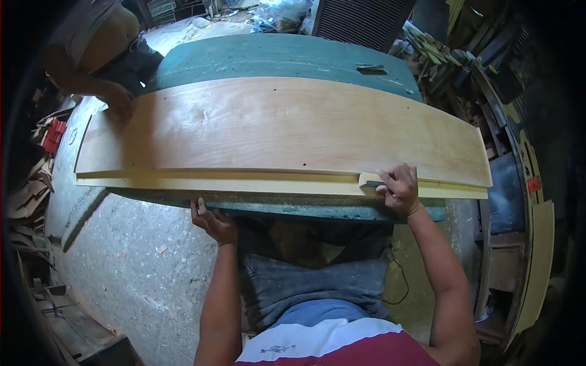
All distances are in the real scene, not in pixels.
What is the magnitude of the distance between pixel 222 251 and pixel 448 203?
172.1 centimetres

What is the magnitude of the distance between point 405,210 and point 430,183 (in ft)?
0.647

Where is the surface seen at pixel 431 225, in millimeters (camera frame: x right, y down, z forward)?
(330, 79, 350)

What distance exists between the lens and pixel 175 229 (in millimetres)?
1040

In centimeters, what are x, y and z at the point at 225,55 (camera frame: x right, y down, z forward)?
(-26.9, -54.9, 56.7)

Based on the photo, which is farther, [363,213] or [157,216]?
[157,216]

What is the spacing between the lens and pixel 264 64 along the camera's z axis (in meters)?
0.568

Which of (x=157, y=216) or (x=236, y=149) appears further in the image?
(x=157, y=216)

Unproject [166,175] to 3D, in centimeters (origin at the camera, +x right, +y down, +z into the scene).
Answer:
(-33.6, -4.4, 41.6)

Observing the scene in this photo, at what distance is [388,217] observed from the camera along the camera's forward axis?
0.469 meters

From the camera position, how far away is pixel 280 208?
457mm

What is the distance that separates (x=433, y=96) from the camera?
1.384m

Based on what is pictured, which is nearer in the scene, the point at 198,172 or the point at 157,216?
the point at 198,172

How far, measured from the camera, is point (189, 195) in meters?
0.443

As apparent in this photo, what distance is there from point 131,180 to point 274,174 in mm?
442

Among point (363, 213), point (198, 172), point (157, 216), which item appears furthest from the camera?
point (157, 216)

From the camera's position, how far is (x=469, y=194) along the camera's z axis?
19.16 inches

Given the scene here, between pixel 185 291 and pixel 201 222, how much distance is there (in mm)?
881

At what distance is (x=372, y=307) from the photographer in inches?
17.62

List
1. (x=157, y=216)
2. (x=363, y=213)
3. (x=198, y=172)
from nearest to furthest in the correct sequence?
(x=198, y=172)
(x=363, y=213)
(x=157, y=216)

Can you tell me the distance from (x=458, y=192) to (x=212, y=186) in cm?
80.5

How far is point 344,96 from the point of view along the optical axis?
0.492m

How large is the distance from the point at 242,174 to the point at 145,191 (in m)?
0.312
